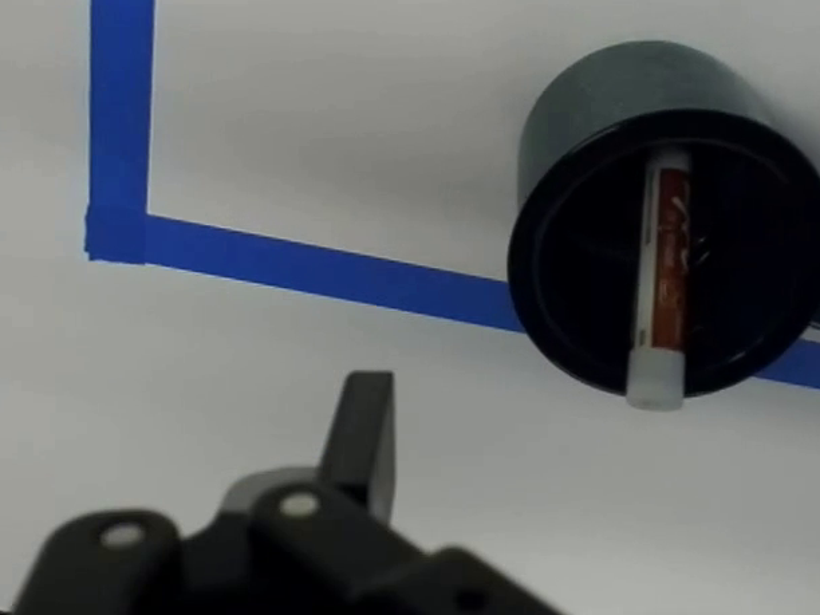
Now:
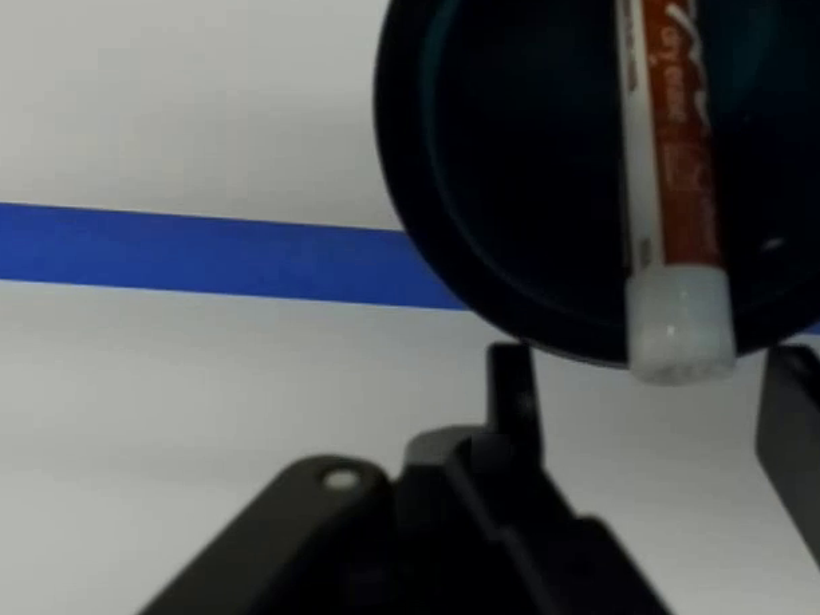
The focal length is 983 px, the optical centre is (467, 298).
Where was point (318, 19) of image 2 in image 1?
[460, 148]
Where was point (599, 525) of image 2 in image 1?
on the gripper
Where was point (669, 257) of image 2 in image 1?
[654, 343]
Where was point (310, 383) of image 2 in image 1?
[415, 367]
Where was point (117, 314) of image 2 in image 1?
[298, 308]
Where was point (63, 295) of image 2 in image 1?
[266, 292]
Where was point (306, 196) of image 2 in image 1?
[434, 251]
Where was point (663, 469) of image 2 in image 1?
[641, 452]
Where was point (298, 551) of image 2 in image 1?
on the gripper
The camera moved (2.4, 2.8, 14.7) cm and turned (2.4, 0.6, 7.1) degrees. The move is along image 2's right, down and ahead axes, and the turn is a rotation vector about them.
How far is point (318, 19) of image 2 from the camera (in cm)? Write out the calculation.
In image 1: (460, 148)
Lens distortion: small
Corrected for the turn = (460, 148) rotated by (-2.4, -0.6, -7.1) degrees = (434, 192)
Parallax in y = 192 - 19 = 173 px
Pixels from centre = 192 - 298 = -106 px
Depth = (focal length * move down - pixels from centre * move ahead) / parallax = (983 * 2.8 - (-106) * 14.7) / 173 = (2752.4 - (-1558.2)) / 173 = 4310.6 / 173 = 24.9 cm
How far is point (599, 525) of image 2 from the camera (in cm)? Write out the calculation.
In image 1: it moves with the camera, so can't triangulate
Estimated depth: about 10.4 cm
